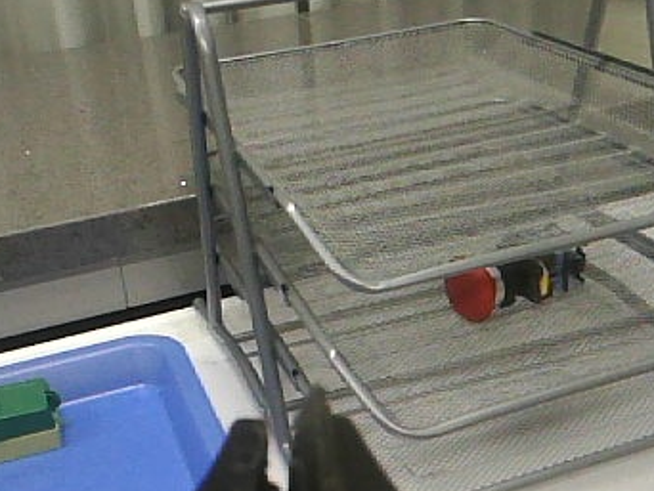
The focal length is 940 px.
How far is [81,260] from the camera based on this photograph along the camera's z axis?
2.345 feet

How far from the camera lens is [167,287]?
2.478 ft

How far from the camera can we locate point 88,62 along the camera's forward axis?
46.42 inches

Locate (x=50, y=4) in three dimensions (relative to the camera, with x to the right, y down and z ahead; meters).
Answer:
(-0.373, -0.324, 1.267)

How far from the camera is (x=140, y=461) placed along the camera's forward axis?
0.576 metres

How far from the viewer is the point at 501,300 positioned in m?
0.516

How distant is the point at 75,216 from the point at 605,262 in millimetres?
395

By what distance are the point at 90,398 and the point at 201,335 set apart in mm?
107

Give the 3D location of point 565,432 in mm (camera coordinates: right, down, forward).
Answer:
(144, 114, 571)

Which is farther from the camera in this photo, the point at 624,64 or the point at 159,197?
the point at 159,197

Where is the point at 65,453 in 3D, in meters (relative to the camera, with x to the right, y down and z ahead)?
(-0.165, 0.132, 0.587)

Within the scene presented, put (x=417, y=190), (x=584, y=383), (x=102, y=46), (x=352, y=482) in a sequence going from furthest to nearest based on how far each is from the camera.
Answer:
1. (x=102, y=46)
2. (x=417, y=190)
3. (x=584, y=383)
4. (x=352, y=482)

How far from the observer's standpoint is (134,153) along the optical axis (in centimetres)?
83.4

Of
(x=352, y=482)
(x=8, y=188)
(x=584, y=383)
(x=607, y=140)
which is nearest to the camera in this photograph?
(x=352, y=482)

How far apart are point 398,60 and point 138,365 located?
0.321m

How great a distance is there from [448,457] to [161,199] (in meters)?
0.307

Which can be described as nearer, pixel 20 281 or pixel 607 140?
pixel 607 140

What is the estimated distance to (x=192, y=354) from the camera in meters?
0.692

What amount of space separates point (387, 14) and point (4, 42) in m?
0.526

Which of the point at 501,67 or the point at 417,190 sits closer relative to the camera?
the point at 417,190

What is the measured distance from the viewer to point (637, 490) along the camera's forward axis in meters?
0.526

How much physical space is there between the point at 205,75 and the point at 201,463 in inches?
8.78

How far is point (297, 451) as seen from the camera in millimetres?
113
